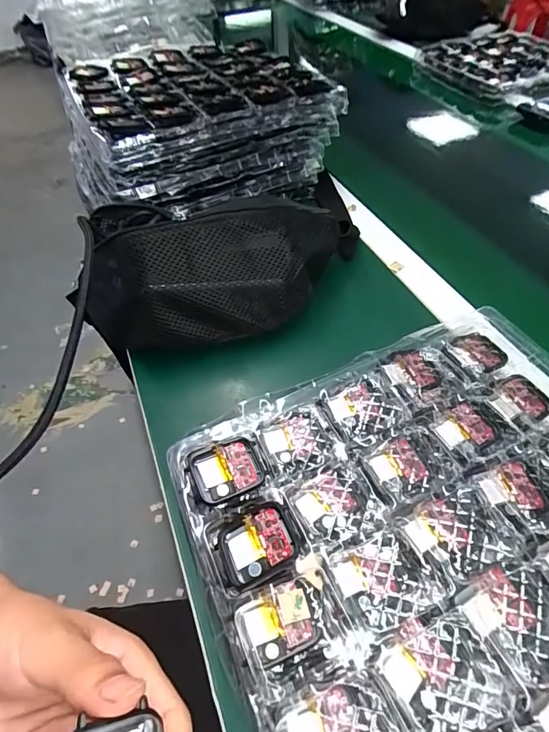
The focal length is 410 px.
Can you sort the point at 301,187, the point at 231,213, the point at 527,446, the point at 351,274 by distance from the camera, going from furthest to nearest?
the point at 301,187 → the point at 351,274 → the point at 231,213 → the point at 527,446

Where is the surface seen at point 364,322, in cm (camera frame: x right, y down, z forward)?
(9.0, -4.3, 41.2)

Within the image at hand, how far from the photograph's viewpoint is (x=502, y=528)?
237 millimetres

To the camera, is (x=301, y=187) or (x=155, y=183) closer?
(x=155, y=183)

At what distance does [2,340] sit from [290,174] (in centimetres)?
123.6

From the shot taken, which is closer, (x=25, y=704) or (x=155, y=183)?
(x=25, y=704)

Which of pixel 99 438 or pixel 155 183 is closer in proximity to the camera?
pixel 155 183

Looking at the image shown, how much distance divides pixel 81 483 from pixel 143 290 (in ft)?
2.975

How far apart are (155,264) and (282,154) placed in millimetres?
252

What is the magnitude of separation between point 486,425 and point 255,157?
38.9cm

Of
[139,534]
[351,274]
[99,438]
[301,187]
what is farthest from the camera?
[99,438]

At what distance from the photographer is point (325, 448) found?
0.931 feet

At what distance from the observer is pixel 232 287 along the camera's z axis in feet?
1.215

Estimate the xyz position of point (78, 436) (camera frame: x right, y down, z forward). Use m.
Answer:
(-0.552, 0.197, 1.160)

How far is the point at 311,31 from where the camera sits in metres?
1.273

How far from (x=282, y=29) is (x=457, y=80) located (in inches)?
41.93

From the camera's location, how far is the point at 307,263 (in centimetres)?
38.5

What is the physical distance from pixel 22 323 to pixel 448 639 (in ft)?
4.847

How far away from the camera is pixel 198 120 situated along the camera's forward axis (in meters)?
0.438

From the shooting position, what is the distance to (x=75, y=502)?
105.5cm

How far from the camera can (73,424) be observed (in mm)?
1173

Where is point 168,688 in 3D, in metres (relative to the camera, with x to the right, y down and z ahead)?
(-0.053, 0.161, 0.205)

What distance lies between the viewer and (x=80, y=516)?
3.380 ft
